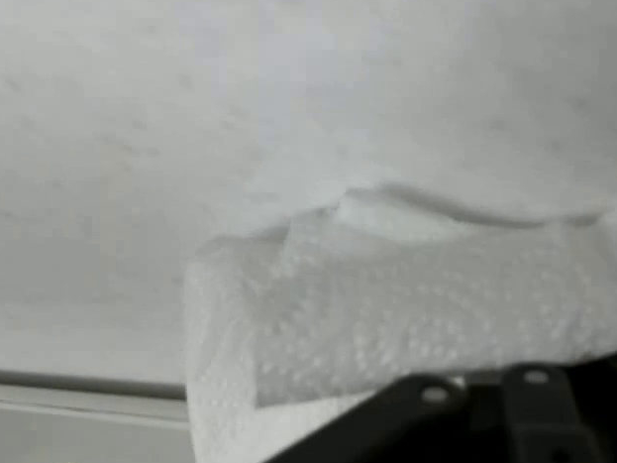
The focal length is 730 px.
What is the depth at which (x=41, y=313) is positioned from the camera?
0.26 metres

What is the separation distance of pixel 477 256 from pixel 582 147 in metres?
0.03

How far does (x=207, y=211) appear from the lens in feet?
0.63

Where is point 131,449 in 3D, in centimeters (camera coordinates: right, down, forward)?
(-5.8, 7.2, 24.9)

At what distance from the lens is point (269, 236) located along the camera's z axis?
0.624 ft

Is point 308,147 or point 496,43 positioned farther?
point 308,147

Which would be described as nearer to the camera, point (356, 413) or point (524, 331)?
point (356, 413)

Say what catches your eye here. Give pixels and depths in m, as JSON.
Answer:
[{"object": "tissue", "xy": [437, 308], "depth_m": 0.141}]

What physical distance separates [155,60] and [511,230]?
8.7 centimetres

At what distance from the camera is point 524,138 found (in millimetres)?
144

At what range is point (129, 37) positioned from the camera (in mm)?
169

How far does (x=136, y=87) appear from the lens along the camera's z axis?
0.18 meters

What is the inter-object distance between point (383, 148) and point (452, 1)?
3.7 cm

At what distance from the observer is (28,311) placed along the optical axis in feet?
0.84

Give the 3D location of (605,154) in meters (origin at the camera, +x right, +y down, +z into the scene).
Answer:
(0.059, -0.016, 0.138)

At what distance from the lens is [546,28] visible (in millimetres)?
128

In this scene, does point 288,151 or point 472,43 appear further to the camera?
point 288,151

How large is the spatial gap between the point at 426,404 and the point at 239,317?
0.204ft
